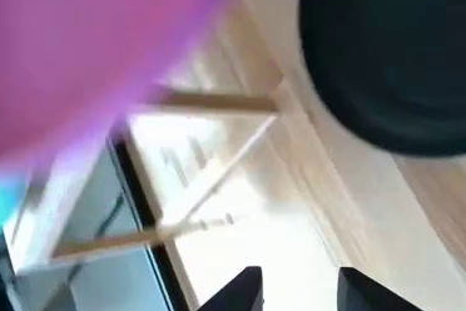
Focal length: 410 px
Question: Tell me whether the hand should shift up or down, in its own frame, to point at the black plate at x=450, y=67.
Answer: up

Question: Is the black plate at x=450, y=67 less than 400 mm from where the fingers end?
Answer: yes

